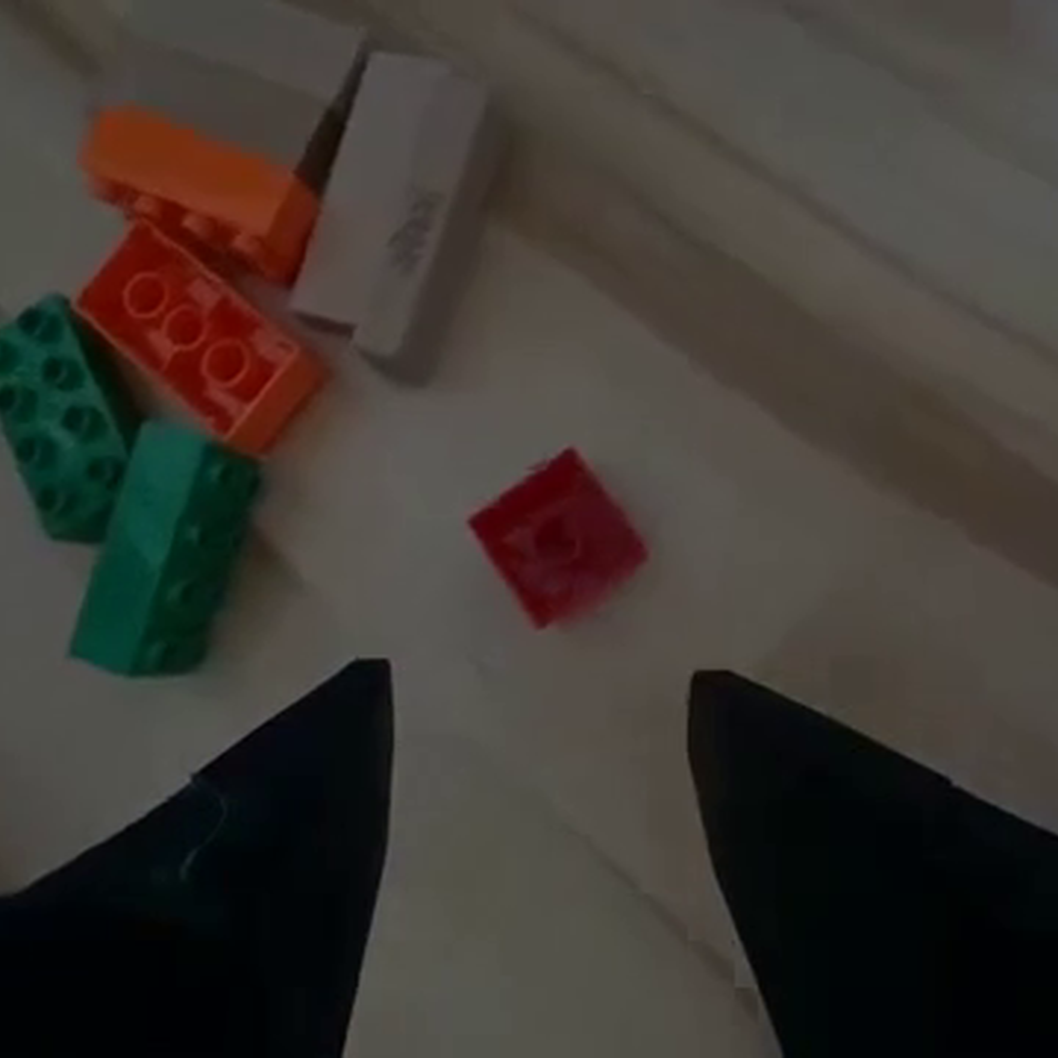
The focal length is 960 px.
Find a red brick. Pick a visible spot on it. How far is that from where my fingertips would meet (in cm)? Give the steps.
Where the fingertips would meet: pixel (554, 696), depth ≈ 10.9 cm
Red brick: pixel (559, 536), depth ≈ 22.9 cm
Ahead = object depth − fingertip depth = 22.9 − 10.9 = 12.0 cm
Right of the fingertips ≈ 1.3 cm
Down from the fingertips ≈ -1.8 cm
Total distance = √(ahead² + right² + down²) = √(12.0² + 1.3² + (-1.8)²) = 12.2 cm
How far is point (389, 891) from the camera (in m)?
0.249
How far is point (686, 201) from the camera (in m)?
0.253
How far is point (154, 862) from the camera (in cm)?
6.1
